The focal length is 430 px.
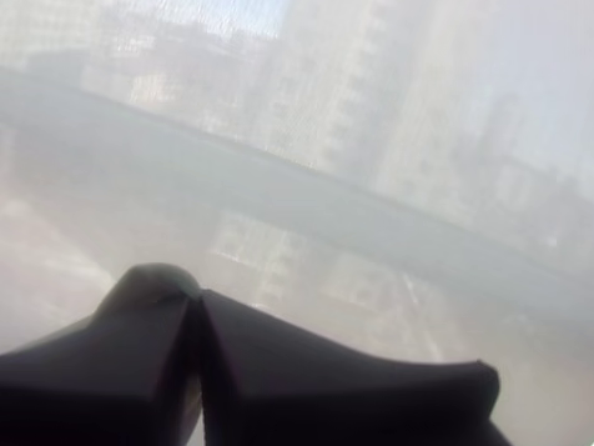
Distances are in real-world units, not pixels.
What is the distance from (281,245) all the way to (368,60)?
188 mm

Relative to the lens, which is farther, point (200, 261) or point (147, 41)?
point (200, 261)

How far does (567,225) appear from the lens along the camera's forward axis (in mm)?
397

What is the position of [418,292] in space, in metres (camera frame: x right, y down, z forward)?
(0.127, 0.072, 0.427)

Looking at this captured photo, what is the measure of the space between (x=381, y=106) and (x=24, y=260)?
0.42 metres

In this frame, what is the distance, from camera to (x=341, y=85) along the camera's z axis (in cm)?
35.6

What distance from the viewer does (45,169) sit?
390 mm

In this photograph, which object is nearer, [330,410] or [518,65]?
[330,410]

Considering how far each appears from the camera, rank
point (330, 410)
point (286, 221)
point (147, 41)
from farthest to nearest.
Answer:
point (286, 221)
point (147, 41)
point (330, 410)

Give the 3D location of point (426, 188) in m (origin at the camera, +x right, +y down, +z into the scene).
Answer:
(0.121, -0.030, 0.387)

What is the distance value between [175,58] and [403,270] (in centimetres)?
29.5

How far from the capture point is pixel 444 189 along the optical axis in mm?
387

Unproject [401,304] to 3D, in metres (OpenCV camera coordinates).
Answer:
(0.110, 0.084, 0.432)

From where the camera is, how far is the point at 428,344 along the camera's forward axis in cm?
44.9

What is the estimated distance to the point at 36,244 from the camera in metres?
0.42

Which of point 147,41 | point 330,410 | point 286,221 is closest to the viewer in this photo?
point 330,410

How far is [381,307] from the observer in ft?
1.43

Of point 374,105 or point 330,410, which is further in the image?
point 374,105

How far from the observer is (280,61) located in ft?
1.15

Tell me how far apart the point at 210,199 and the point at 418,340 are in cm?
27.0

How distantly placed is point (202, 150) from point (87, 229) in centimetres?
15.5

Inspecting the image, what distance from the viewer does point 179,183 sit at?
1.288 feet

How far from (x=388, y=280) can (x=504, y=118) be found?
192 mm
